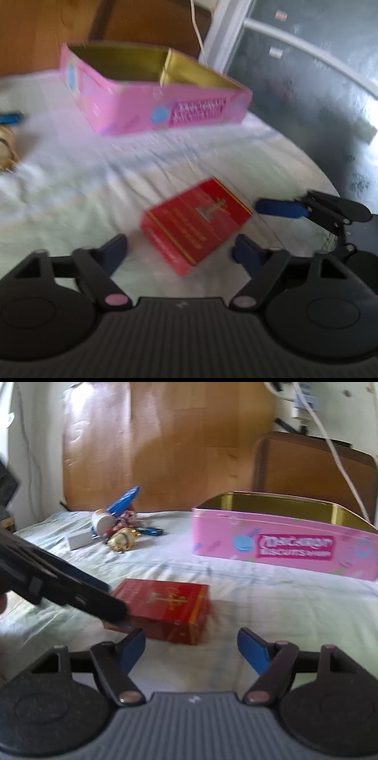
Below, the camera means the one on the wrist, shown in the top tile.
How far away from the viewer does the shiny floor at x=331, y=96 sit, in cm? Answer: It's roughly 42.0 cm from the lens.
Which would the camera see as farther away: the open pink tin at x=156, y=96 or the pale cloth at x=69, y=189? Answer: the open pink tin
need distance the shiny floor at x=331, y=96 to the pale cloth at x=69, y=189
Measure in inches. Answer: I get 22.5 in.
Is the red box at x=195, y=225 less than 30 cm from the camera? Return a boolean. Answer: true
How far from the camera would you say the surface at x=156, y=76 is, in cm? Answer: The depth is 52.8 cm.
